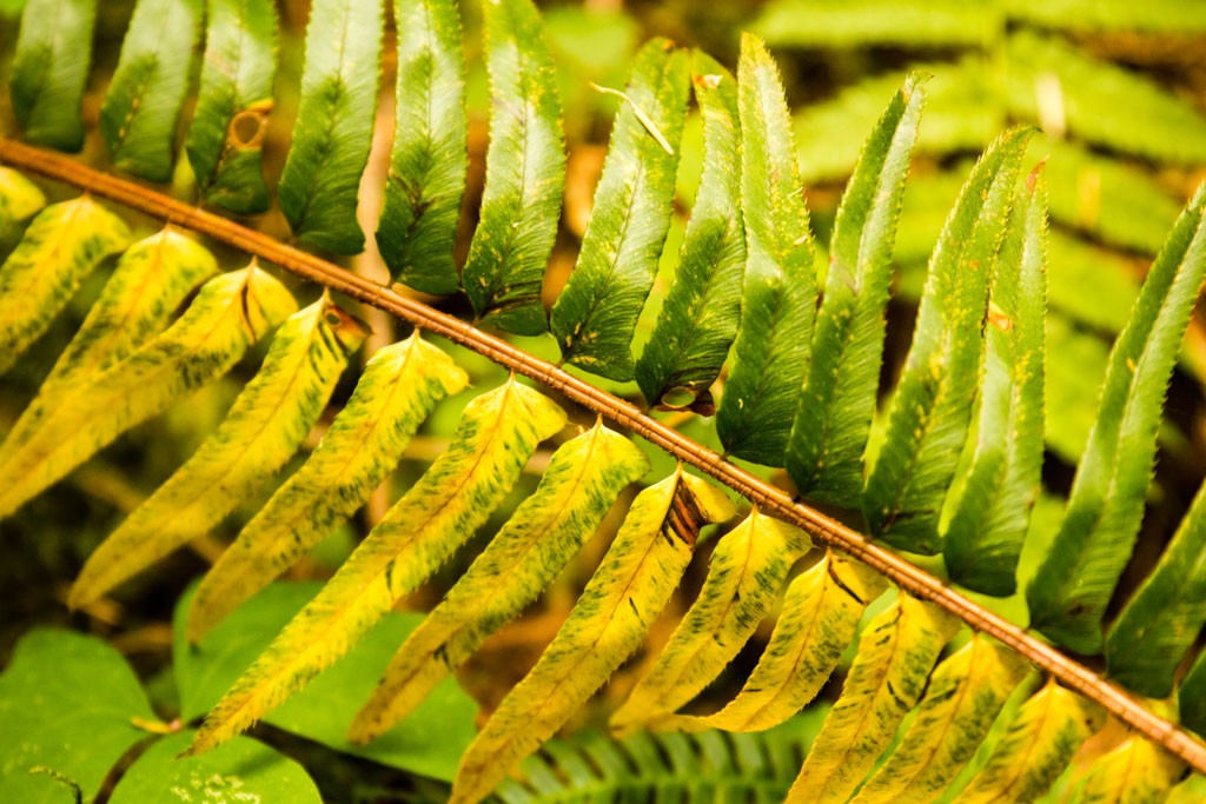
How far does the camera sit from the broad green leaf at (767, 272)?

About 11.9 cm.

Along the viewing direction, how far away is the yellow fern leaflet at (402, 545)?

About 12.3 cm.

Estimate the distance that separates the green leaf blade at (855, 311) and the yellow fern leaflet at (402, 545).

About 6.4 cm.

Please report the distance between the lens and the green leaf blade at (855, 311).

About 11.7 cm.

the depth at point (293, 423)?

About 12.8 cm.

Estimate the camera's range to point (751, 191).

About 11.9 cm.

